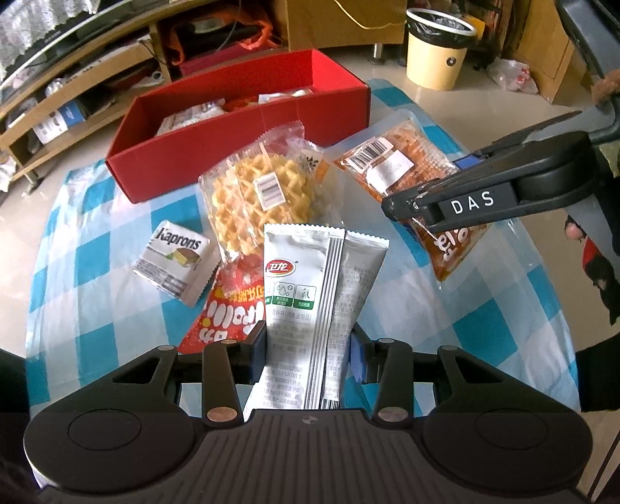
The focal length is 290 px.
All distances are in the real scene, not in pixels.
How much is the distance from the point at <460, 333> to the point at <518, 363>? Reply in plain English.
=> I get 73mm.
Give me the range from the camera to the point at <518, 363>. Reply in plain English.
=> Looks like 202mm.
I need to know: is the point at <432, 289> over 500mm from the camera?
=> no
